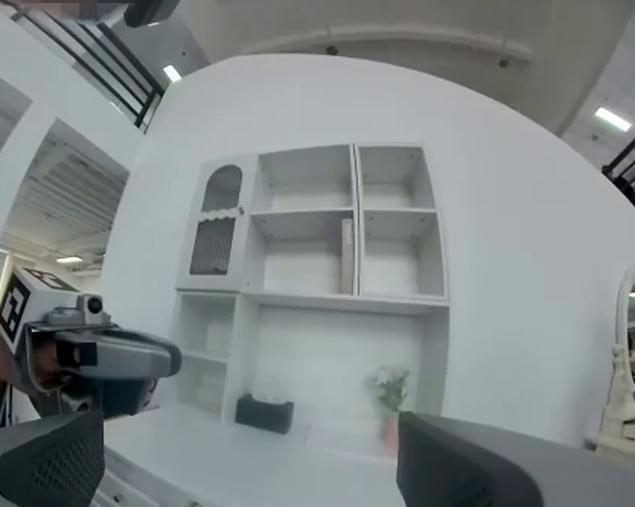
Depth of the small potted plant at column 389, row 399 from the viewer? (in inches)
The camera is 28.0 inches from the small potted plant at column 389, row 399.
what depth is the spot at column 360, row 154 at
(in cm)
Estimated at 100.3 centimeters.
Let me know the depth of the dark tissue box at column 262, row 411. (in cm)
I'd estimate 68.9 centimeters.
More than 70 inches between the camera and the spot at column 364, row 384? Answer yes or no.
no
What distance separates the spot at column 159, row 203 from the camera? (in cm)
Approximately 129.6 centimeters.
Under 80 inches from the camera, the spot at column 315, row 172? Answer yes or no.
yes
